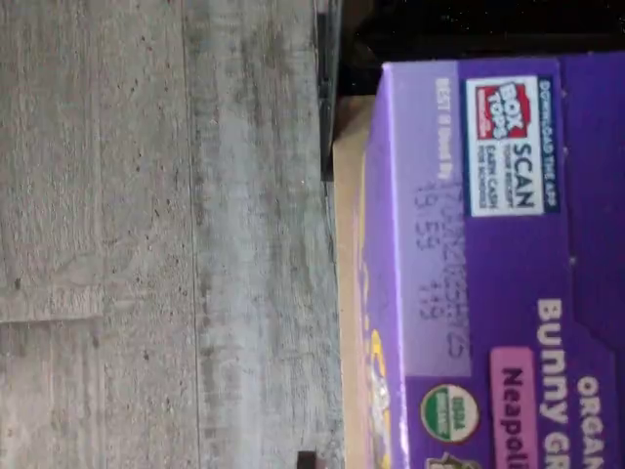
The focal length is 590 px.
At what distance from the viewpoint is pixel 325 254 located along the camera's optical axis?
0.380 meters

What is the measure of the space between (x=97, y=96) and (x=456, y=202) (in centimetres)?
33.7

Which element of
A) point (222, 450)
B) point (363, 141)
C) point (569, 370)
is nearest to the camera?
point (569, 370)

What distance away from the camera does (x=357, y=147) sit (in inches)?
12.13

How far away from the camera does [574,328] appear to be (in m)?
0.102

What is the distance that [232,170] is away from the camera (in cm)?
38.1

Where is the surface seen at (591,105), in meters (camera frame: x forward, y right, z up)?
(0.105, 0.048, 0.025)

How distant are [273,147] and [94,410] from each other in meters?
0.200

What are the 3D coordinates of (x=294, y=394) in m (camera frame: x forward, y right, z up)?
(0.372, -0.017, -0.094)

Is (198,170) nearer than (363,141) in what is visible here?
No

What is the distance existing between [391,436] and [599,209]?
5.7cm

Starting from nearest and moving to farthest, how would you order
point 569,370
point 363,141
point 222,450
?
point 569,370 → point 363,141 → point 222,450

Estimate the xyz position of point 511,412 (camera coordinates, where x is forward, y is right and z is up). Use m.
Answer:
(0.102, 0.033, -0.029)

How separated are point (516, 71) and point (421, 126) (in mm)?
19

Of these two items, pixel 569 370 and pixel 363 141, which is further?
pixel 363 141

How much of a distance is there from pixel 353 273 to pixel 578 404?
0.654ft

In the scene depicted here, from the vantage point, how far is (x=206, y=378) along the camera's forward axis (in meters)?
0.371

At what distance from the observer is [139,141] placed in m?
0.381

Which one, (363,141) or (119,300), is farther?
(119,300)

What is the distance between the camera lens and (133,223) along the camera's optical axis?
14.84 inches

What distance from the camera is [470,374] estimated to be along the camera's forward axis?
0.103 metres

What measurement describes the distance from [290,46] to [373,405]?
29.8 centimetres

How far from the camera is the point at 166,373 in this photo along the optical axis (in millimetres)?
370
